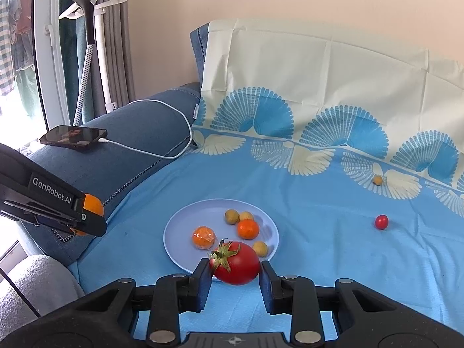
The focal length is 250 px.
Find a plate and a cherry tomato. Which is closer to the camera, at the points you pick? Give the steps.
Plate: at (202, 213), depth ~ 47.3 cm
Cherry tomato: at (235, 265), depth ~ 12.8 cm
Depths: 12.8 < 47.3
Closer: cherry tomato
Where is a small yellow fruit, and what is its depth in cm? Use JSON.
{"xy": [232, 216], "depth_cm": 45.7}
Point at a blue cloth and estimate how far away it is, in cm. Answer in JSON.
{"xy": [435, 260], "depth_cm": 36.8}
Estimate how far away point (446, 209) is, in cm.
49.8
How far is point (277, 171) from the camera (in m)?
0.608
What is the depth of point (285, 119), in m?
0.699
